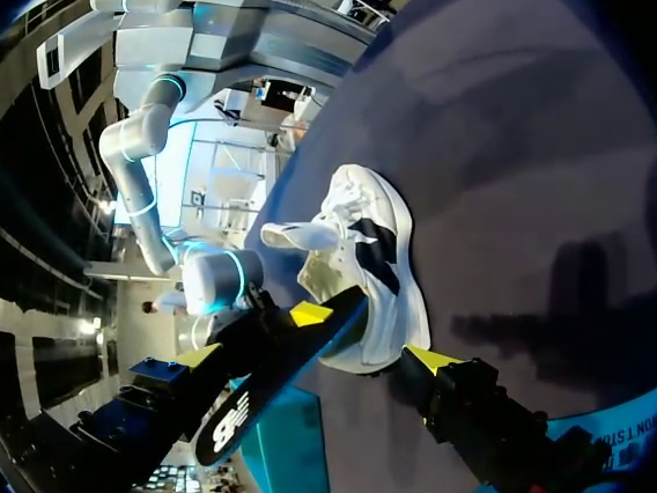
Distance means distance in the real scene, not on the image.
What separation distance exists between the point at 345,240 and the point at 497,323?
18.5 centimetres

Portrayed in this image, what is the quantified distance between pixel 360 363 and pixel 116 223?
229.2 cm

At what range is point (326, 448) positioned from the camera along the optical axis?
396 millimetres

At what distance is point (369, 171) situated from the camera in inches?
12.76

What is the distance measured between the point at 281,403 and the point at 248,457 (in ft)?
1.406

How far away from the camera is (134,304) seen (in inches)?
218.71

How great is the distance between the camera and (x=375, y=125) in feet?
1.207

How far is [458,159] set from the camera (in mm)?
238

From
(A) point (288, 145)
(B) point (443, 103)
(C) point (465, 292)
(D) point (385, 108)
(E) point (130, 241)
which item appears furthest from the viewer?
(E) point (130, 241)

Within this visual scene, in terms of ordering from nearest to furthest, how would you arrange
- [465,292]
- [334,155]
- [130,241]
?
[465,292]
[334,155]
[130,241]

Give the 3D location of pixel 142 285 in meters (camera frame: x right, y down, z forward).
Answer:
(-5.573, 1.117, 5.756)

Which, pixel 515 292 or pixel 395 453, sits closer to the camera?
pixel 515 292

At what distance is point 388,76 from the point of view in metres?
0.337

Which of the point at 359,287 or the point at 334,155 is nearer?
the point at 359,287

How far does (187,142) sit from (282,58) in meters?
1.695

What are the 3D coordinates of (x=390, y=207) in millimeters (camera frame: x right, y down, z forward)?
(76, -48, 293)

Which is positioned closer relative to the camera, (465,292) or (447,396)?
(447,396)

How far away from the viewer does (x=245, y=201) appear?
12.508 feet

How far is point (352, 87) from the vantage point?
0.430 m

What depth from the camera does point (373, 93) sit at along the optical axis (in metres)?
0.373

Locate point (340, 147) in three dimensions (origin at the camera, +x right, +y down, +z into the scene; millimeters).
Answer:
(26, -195, 456)

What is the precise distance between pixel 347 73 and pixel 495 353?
0.568m

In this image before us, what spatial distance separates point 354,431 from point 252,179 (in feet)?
11.834
